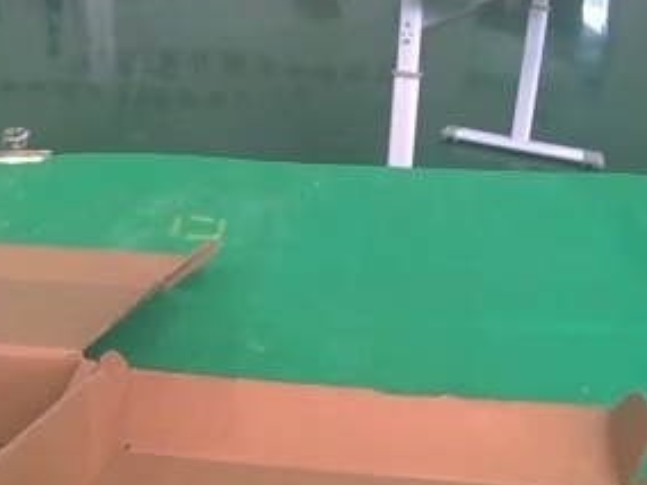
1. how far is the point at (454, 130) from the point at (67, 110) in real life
Approx. 1.30 m.
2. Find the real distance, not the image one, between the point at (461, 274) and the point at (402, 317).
Approx. 0.08 m.
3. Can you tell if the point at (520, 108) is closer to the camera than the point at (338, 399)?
No.
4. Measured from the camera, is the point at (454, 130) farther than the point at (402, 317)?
Yes.
